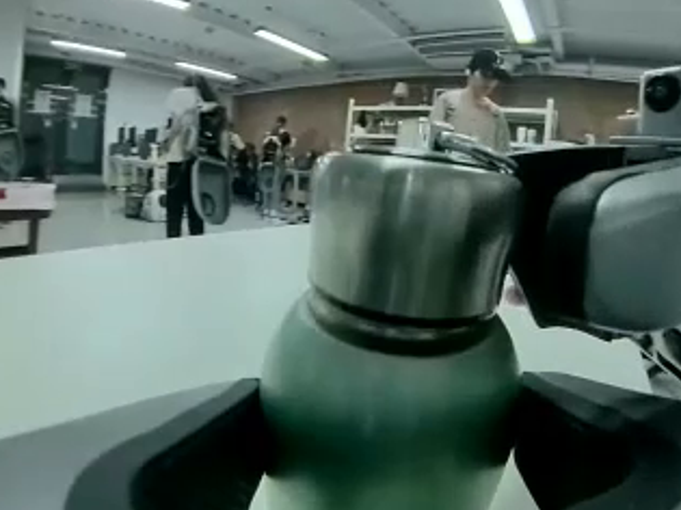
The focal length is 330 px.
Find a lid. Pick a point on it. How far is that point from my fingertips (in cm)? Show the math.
Where the fingertips would meet: at (411, 371), depth ~ 11.0 cm
Lid: at (411, 230), depth ~ 7.1 cm
Ahead = object depth - fingertip depth = 7.1 - 11.0 = -3.9 cm
Right of the fingertips ~ -0.3 cm
Down from the fingertips ~ -5.1 cm
Total distance = sqrt(ahead**2 + right**2 + down**2) = sqrt((-3.9)**2 + (-0.3)**2 + (-5.1)**2) = 6.4 cm
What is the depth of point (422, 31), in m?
4.087
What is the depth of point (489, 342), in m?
0.086
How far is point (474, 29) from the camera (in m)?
3.768
